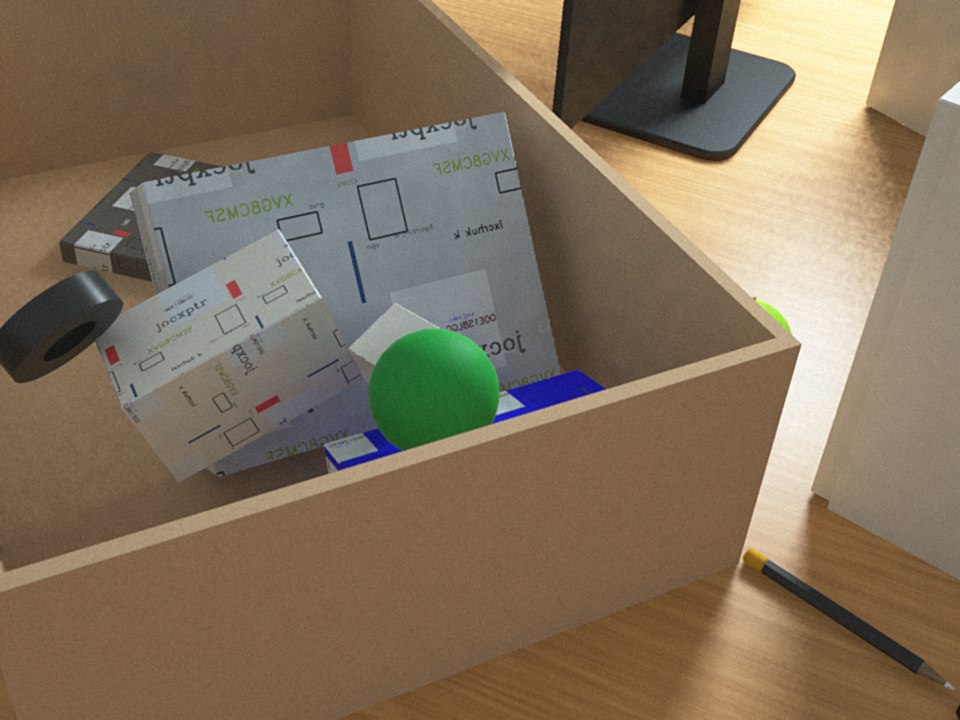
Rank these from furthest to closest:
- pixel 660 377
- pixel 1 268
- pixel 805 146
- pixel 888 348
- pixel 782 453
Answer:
pixel 805 146 > pixel 1 268 > pixel 782 453 > pixel 888 348 > pixel 660 377

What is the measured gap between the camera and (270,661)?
22.51 inches

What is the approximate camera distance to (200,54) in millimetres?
1011

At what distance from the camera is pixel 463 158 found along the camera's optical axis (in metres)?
0.759

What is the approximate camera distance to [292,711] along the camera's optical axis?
23.80 inches

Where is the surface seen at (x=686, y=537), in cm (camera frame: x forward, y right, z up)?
(67.7, 11.6, -10.0)

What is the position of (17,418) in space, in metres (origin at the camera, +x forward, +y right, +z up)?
(0.782, -0.299, -0.038)

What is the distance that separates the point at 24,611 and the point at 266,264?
0.243 metres

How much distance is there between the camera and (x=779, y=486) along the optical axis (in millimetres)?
776

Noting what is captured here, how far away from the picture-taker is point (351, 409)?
735mm

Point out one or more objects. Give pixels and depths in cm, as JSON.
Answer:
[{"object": "pencil", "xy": [843, 616], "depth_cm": 68.6}]

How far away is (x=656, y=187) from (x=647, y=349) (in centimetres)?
34.8

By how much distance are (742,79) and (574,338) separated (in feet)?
1.635

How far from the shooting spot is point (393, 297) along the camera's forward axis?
0.744 meters

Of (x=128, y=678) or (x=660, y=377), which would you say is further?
(x=660, y=377)

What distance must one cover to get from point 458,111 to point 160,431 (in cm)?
37.7

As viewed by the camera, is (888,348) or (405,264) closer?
(888,348)

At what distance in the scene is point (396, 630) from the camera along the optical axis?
1.980ft
